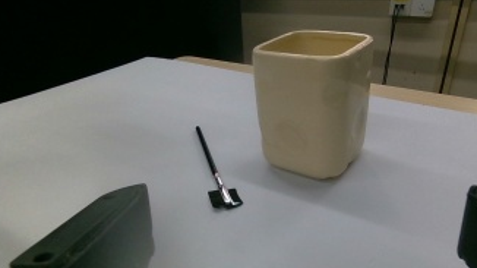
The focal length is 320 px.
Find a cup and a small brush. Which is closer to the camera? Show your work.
Cup: pixel (315, 101), depth: about 23.6 cm
Small brush: pixel (212, 166), depth: about 31.1 cm
Comparison: 23.6 < 31.1
Closer to the camera: cup
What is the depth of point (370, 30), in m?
1.39
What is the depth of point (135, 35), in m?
0.99
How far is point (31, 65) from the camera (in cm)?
76.9
